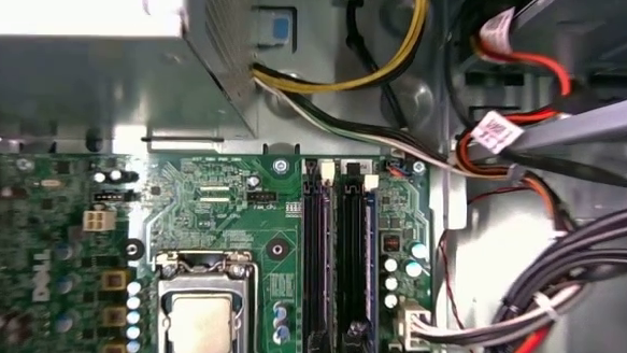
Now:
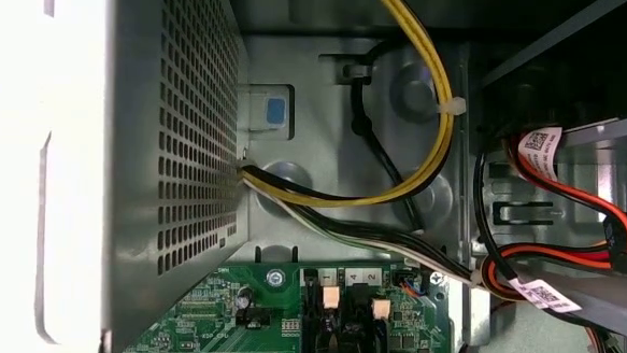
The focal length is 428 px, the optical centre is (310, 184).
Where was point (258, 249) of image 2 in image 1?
[265, 145]
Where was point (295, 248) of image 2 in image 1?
[297, 145]
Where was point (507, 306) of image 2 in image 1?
[482, 200]
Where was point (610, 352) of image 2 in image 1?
[561, 213]
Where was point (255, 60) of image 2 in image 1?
out of view
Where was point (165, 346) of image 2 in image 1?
[185, 224]
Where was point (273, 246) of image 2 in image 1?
[278, 144]
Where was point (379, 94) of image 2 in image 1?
[370, 16]
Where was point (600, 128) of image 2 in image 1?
[542, 0]
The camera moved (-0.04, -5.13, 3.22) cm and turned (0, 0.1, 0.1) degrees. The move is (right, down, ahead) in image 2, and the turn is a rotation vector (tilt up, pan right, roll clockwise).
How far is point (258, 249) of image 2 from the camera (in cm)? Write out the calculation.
In image 1: (265, 145)
Lens distortion: small
With the camera's turn undone = (265, 145) rotated by (0, -0.1, -0.1) degrees = (264, 145)
Shift in y = 145 − 249 = -104 px
Pixels from centre = 145 − 184 = -39 px
Depth = (focal length × move down − pixels from centre × move ahead) ÷ shift = (428 × (-5.13) − (-39) × 3.22) ÷ (-104) = (-2195.64 − (-125.58)) ÷ (-104) = -2070.06 ÷ (-104) = 19.9 cm
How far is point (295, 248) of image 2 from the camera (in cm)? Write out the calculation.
In image 1: (297, 145)
Lens distortion: small
With the camera's turn undone = (297, 145) rotated by (0, -0.1, -0.1) degrees = (296, 145)
Shift in y = 145 − 248 = -103 px
Pixels from centre = 145 − 184 = -39 px
Depth = (focal length × move down − pixels from centre × move ahead) ÷ shift = (428 × (-5.13) − (-39) × 3.22) ÷ (-103) = (-2195.64 − (-125.58)) ÷ (-103) = -2070.06 ÷ (-103) = 20.1 cm
